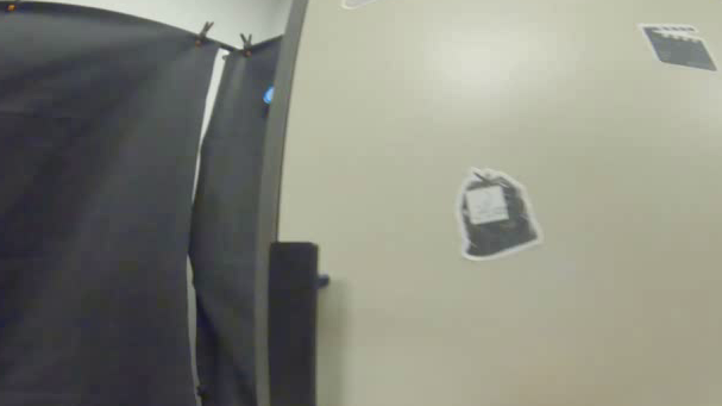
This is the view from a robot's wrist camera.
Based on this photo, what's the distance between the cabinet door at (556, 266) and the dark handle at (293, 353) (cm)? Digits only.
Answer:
15.0
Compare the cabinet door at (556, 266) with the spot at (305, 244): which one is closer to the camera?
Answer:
cabinet door at (556, 266)
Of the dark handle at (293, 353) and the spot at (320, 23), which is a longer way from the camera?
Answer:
spot at (320, 23)
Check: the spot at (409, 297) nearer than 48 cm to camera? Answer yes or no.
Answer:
yes
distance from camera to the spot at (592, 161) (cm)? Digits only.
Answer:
17.5
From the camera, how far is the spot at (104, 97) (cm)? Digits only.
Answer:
73.8
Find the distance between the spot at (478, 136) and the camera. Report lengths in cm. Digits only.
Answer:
21.1
